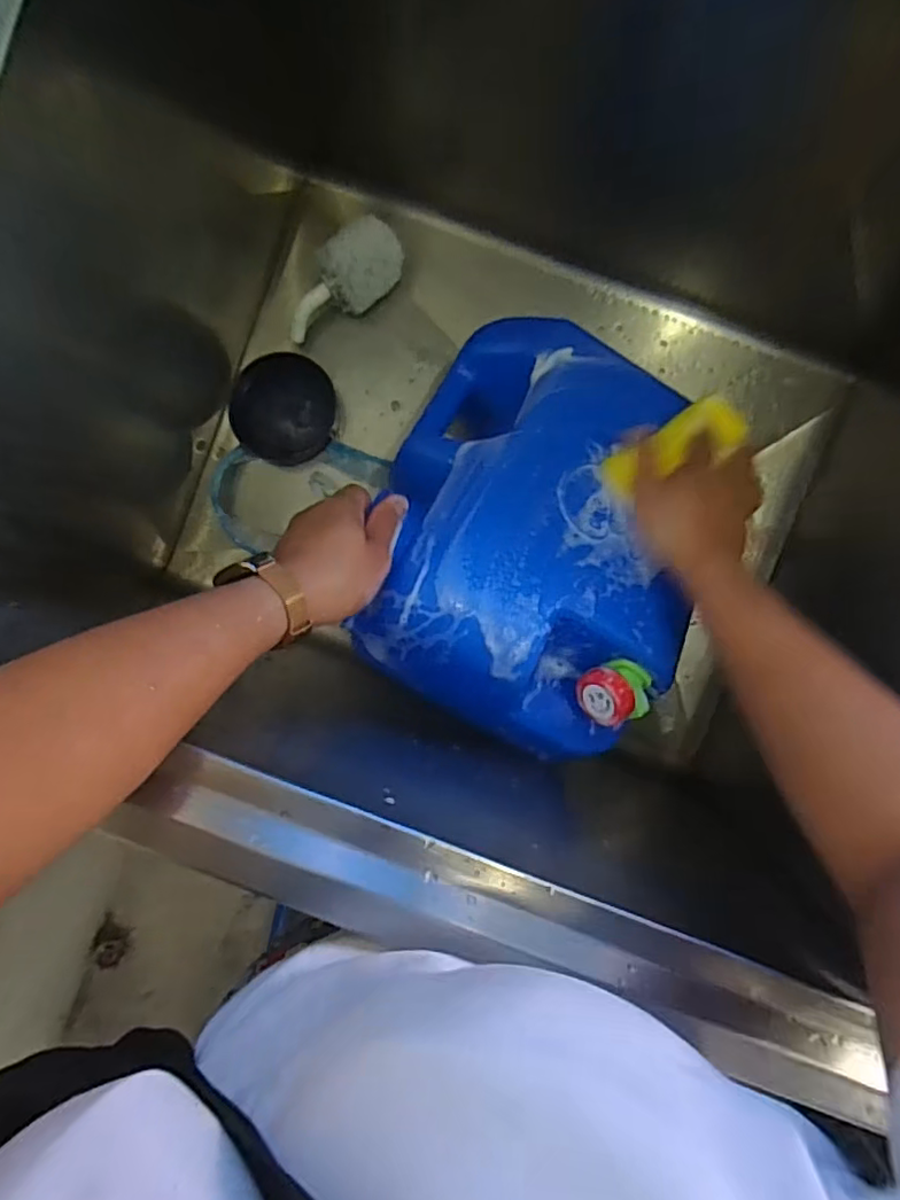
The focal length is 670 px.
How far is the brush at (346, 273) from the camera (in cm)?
66.0
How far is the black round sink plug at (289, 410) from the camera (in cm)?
68.9
